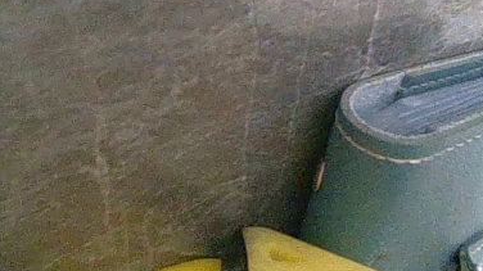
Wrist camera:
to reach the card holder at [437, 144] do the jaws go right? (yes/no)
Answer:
yes
